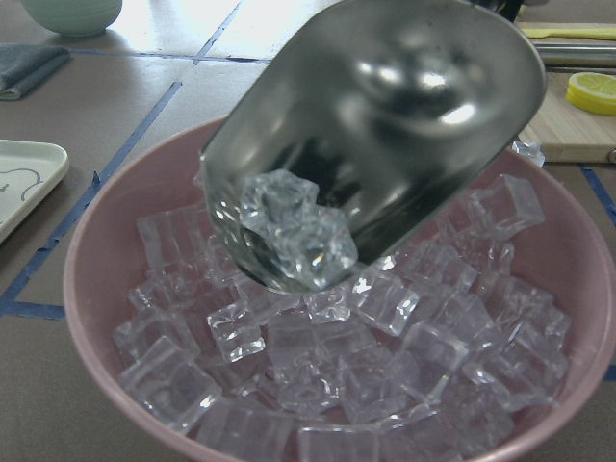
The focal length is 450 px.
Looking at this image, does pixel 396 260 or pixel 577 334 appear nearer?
pixel 577 334

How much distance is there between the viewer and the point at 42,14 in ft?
1.87

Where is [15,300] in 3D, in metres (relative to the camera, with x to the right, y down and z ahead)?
(-0.175, 0.040, 0.267)

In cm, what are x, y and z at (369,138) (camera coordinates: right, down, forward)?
(2.4, -3.8, 17.9)

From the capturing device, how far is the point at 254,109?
0.619ft

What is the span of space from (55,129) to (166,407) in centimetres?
37.6

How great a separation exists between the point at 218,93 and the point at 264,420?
1.324 feet

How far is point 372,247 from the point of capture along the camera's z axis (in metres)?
0.17

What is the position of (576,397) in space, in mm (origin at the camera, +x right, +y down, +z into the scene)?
(76, 47, 127)

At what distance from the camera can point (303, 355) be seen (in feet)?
0.65

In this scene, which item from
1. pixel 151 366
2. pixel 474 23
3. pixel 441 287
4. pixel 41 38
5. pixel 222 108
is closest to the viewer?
pixel 151 366

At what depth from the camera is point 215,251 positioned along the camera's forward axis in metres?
0.22

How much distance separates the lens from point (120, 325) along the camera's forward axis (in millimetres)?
173

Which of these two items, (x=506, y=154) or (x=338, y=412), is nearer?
(x=338, y=412)

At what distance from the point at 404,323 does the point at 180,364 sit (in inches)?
3.83

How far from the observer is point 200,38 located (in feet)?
1.99

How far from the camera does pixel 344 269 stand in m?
0.16

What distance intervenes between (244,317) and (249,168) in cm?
6.9

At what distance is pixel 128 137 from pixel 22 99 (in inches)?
6.04

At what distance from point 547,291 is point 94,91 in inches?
18.77

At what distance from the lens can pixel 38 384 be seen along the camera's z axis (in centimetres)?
22.7

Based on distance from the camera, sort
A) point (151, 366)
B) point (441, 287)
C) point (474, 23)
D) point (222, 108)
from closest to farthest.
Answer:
1. point (151, 366)
2. point (474, 23)
3. point (441, 287)
4. point (222, 108)

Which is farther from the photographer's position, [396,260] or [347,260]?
[396,260]
